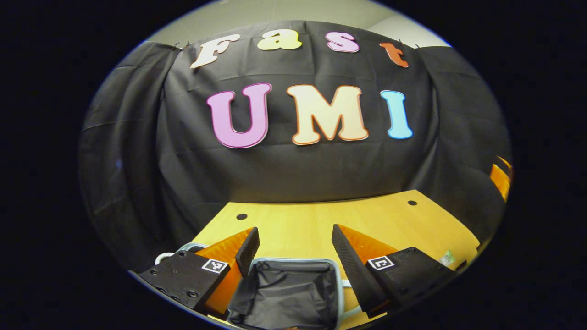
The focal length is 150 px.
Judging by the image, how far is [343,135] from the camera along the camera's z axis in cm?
61.6

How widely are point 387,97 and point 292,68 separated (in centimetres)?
49.9

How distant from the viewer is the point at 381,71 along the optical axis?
520mm

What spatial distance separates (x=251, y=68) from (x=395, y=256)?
2.680ft

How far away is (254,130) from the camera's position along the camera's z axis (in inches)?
23.86

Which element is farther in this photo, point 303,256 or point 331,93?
point 331,93

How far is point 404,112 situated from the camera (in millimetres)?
558

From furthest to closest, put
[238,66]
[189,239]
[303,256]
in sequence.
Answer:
1. [189,239]
2. [238,66]
3. [303,256]

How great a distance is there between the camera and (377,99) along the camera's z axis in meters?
0.559

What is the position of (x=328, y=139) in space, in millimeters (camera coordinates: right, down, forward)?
(158, -140, 623)

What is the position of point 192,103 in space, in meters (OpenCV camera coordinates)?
(-0.538, -0.390, 0.584)

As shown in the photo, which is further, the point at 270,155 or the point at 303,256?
the point at 270,155

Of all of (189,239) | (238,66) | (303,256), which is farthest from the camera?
(189,239)

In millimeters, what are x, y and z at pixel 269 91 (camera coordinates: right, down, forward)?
(-102, -385, 568)

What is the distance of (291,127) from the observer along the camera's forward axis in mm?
613

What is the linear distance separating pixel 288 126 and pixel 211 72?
0.566 metres

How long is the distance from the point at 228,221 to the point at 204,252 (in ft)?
1.929

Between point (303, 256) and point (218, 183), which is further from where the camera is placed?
point (218, 183)

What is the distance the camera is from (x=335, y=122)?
601 millimetres

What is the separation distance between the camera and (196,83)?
0.546 m

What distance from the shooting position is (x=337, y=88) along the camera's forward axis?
0.563 metres

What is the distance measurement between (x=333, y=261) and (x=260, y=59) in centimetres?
92.9

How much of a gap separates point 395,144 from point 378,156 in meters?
0.127
